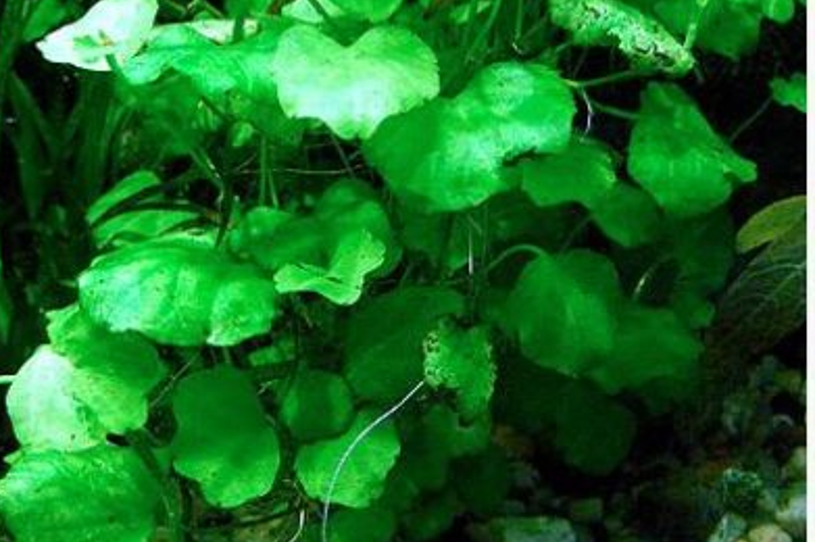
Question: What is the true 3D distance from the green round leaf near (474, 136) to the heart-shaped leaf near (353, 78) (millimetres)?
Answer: Just about 28 millimetres.

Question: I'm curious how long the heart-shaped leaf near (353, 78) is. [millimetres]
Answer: Approximately 29 millimetres.

